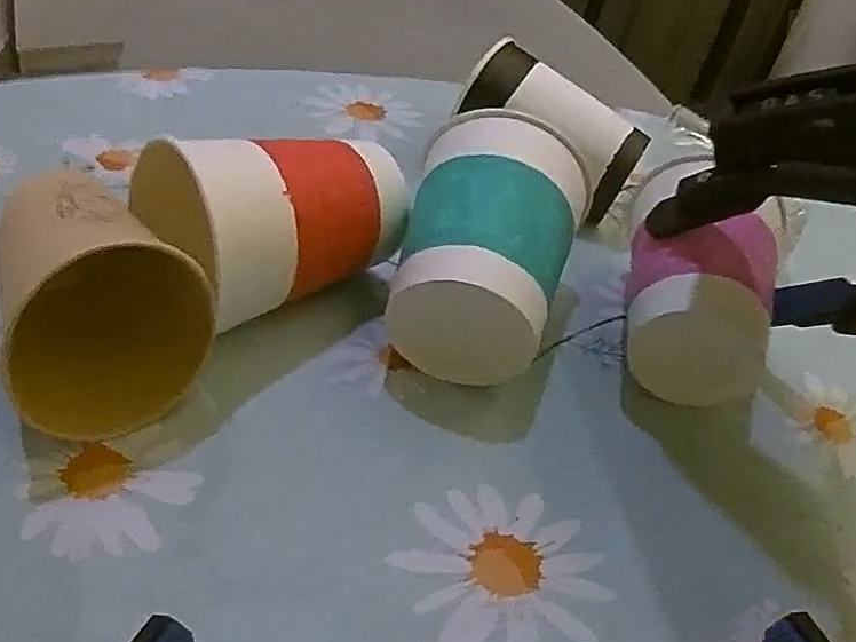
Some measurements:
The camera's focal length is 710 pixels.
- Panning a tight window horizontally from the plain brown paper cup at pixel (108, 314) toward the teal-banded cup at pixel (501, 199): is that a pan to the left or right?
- Right
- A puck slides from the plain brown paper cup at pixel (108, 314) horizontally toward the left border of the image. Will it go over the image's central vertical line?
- No
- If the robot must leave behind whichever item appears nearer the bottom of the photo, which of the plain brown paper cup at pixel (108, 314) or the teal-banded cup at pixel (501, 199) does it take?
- The teal-banded cup
